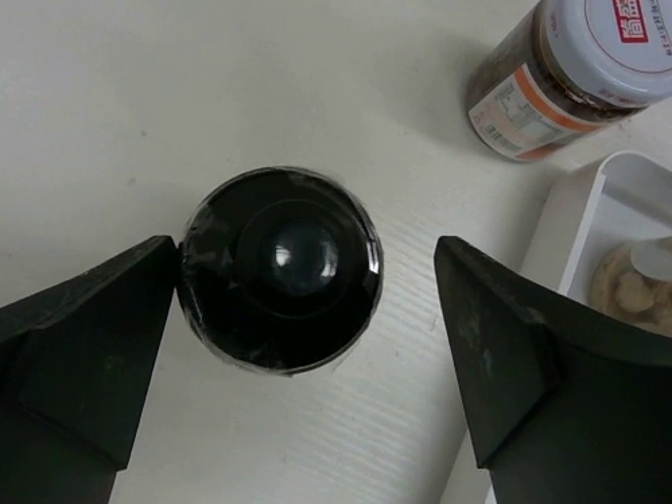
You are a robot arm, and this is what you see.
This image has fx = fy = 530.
(1) How far is the jar near (x=618, y=38) beyond where the jaws currently end, along the gripper axis? (Unit: meters)
Solution: 0.079 m
(2) Sideways adjustment for the jar near (x=618, y=38)? (Unit: meters)
Solution: 0.112 m right
